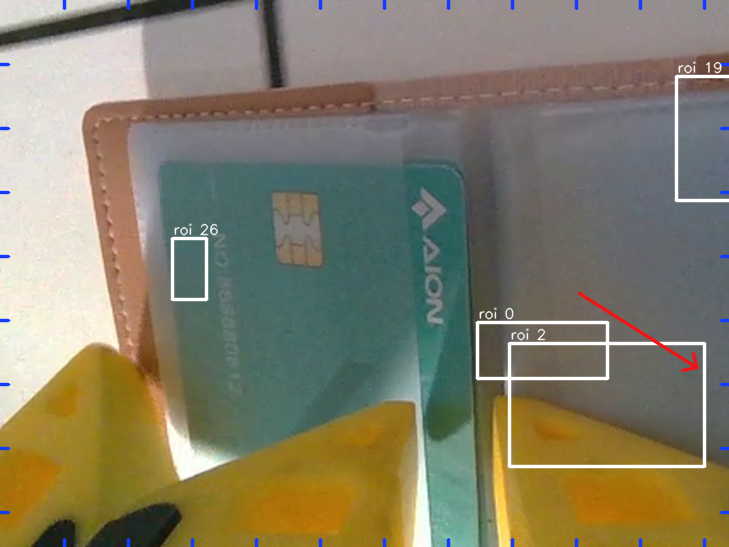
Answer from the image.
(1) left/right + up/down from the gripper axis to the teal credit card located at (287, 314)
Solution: 1.0 in left, 0.4 in up
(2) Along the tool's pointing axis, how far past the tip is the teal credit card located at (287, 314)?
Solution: Approx. 0.6 in
